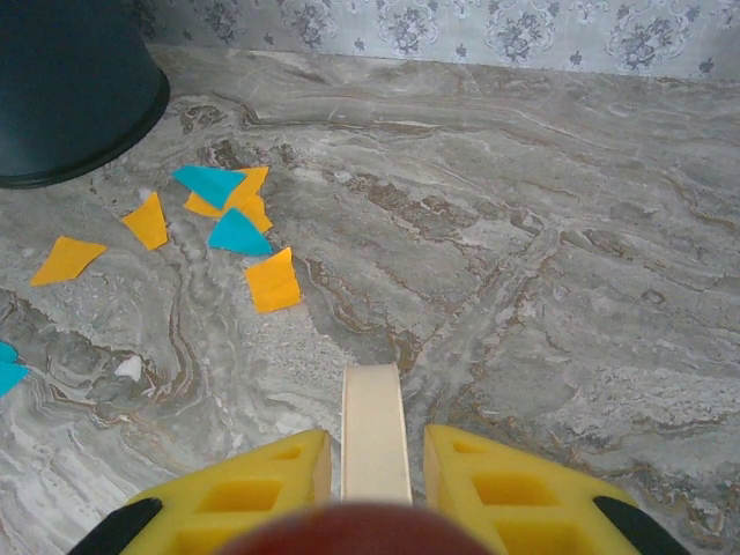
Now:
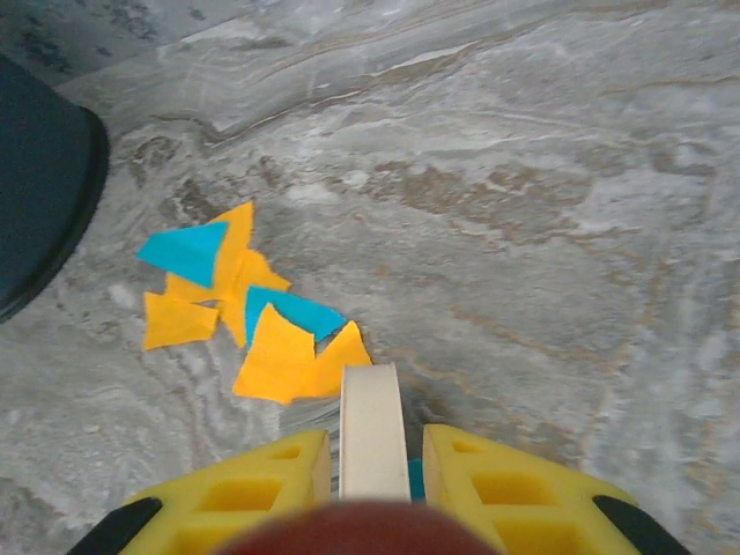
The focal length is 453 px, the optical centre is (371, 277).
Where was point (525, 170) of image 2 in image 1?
[444, 202]
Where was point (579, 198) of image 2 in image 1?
[468, 225]
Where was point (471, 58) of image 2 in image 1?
[436, 133]
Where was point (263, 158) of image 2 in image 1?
[284, 145]
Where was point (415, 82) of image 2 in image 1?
[399, 135]
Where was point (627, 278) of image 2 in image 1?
[477, 271]
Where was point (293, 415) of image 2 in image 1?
[255, 295]
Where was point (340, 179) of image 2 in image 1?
[332, 173]
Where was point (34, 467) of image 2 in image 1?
[37, 288]
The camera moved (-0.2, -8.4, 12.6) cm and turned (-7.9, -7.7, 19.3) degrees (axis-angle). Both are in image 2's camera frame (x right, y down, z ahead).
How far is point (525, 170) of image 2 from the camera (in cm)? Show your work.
In image 1: (444, 202)
Lens distortion: small
Corrected for the turn = (444, 202) rotated by (7.9, 7.7, -19.3) degrees = (469, 102)
Parallax in y = 102 − 170 = -68 px
Pixels from centre = 102 − 277 = -175 px
Depth = (focal length × move down − pixels from centre × move ahead) ÷ parallax = (453 × (-8.4) − (-175) × 12.6) ÷ (-68) = (-3805.2 − (-2205)) ÷ (-68) = -1600.2 ÷ (-68) = 23.5 cm
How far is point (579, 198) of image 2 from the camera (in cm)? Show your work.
In image 1: (468, 225)
Lens distortion: small
Corrected for the turn = (468, 225) rotated by (7.9, 7.7, -19.3) degrees = (501, 116)
Parallax in y = 116 − 198 = -82 px
Pixels from centre = 116 − 277 = -161 px
Depth = (focal length × move down − pixels from centre × move ahead) ÷ parallax = (453 × (-8.4) − (-161) × 12.6) ÷ (-82) = (-3805.2 − (-2028.6)) ÷ (-82) = -1776.6 ÷ (-82) = 21.7 cm
